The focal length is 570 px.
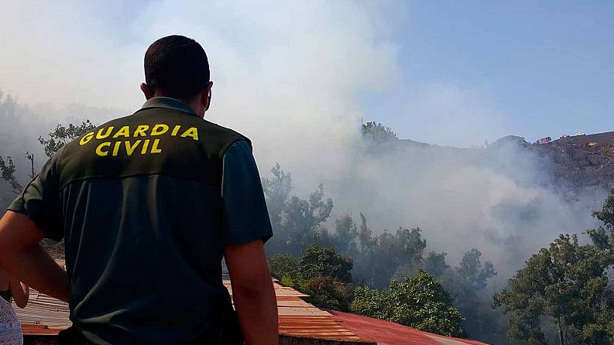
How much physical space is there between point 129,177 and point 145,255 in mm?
155

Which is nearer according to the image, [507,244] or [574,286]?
[574,286]

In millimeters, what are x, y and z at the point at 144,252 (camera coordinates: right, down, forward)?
(-308, 152, 1080)

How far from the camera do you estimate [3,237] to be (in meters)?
1.21

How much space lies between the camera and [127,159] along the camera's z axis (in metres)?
1.12

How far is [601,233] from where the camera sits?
2402cm

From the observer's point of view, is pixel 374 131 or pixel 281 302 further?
pixel 374 131

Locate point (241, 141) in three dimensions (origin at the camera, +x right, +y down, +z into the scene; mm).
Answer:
(-129, -62, 1126)

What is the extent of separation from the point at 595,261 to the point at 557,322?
275 centimetres

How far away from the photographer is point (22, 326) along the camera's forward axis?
12.2ft

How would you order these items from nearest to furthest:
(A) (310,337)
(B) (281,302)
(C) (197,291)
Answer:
(C) (197,291), (A) (310,337), (B) (281,302)

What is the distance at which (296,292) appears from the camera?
859 cm

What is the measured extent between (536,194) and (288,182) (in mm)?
20891

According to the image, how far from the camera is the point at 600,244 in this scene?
2373 centimetres

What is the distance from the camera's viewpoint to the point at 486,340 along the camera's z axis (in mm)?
29744

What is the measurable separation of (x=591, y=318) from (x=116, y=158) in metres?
22.9

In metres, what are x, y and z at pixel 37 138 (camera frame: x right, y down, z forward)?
(-14.70, -1.88, 31.07)

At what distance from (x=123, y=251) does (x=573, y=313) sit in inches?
900

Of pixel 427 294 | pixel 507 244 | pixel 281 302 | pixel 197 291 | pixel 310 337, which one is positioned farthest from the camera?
pixel 507 244

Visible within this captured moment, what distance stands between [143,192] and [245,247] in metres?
0.22

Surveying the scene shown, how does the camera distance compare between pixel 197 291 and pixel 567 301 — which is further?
pixel 567 301

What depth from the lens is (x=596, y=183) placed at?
4270cm

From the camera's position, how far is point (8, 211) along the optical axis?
123 centimetres
